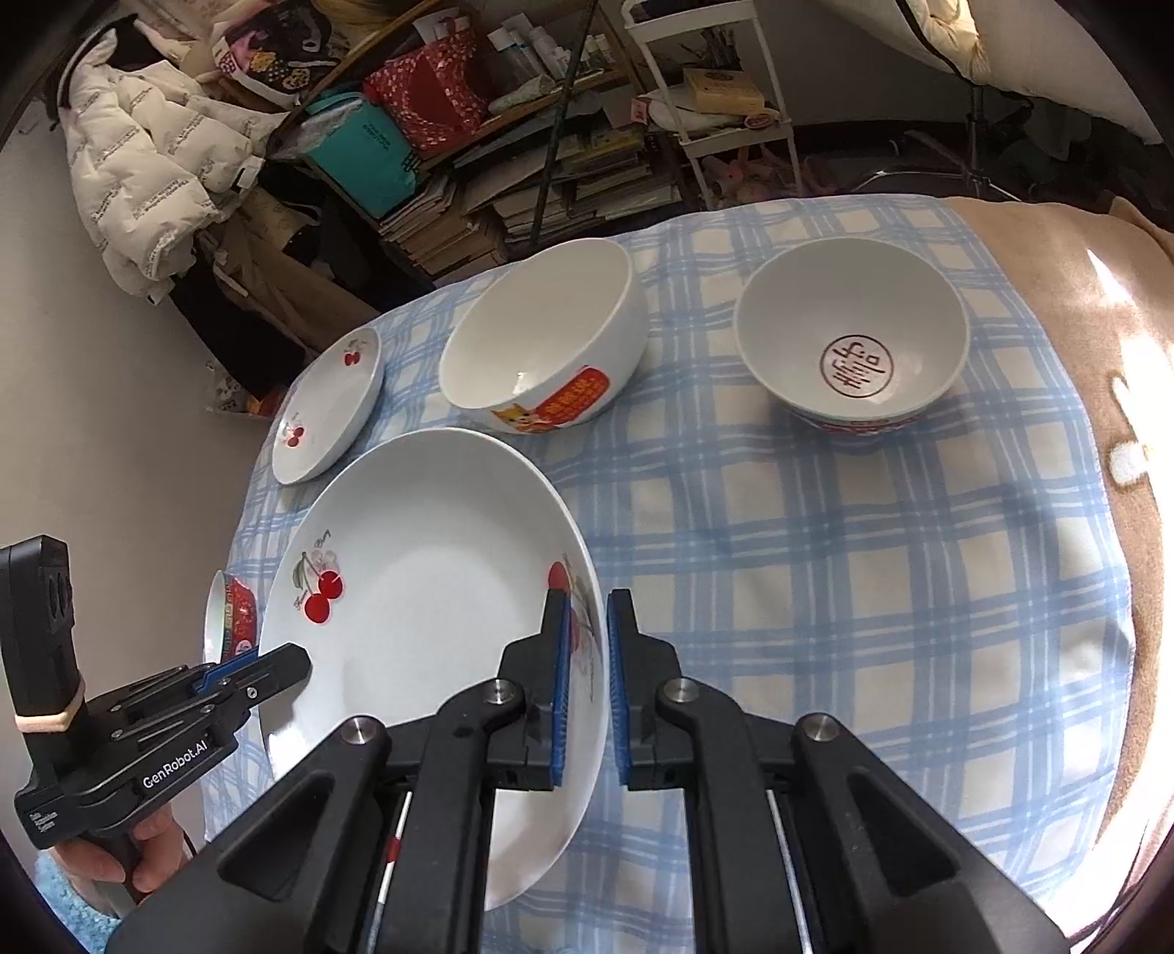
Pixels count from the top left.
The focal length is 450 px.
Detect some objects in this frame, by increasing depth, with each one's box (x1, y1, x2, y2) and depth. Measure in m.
white bowl: [734, 238, 969, 433], 0.204 m
red patterned cup: [204, 571, 257, 662], 0.305 m
white bowl: [439, 238, 649, 433], 0.313 m
small white plate: [272, 327, 382, 485], 0.447 m
teal bag: [306, 92, 418, 219], 0.662 m

